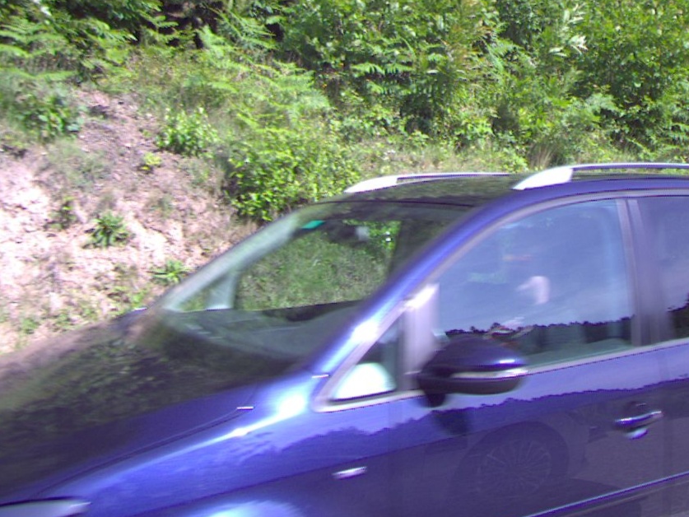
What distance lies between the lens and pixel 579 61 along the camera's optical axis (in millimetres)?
10903

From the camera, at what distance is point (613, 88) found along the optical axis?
34.3 ft

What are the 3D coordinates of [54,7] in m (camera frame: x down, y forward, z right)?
(-3.25, 10.87, -3.88)

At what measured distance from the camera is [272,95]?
8602mm

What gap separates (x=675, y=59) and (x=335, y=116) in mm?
4871

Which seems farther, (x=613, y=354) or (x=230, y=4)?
(x=230, y=4)

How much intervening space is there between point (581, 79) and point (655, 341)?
30.8 ft

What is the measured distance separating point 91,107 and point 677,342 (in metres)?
6.53

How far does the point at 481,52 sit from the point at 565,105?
52.7 inches

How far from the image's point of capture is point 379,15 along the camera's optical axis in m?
9.01

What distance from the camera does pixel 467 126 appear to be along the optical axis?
9.40 meters

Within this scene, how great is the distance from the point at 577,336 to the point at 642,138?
9027 millimetres

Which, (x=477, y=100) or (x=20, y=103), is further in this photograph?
(x=477, y=100)

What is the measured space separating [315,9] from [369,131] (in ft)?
5.42

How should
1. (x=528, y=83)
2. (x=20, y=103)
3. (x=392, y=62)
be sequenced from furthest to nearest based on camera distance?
(x=528, y=83) → (x=392, y=62) → (x=20, y=103)

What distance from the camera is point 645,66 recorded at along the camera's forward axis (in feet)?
34.7

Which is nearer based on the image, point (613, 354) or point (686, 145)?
point (613, 354)

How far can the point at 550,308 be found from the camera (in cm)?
442

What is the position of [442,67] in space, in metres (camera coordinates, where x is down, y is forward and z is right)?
(-2.00, 8.70, 1.08)

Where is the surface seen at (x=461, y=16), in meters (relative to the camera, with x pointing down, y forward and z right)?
(-2.85, 9.73, 1.45)

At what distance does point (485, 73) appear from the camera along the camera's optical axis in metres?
10.3

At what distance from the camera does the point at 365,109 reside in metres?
9.06

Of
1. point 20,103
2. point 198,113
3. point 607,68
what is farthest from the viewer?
point 607,68
